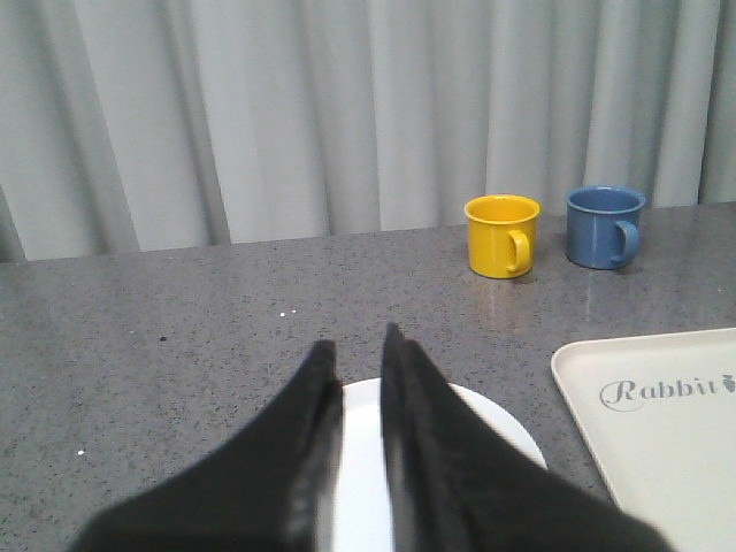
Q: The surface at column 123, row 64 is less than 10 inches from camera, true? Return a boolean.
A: False
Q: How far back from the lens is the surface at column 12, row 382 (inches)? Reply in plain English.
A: The depth is 20.0 inches.
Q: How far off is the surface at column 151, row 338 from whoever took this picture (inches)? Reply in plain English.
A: It's 21.7 inches away.
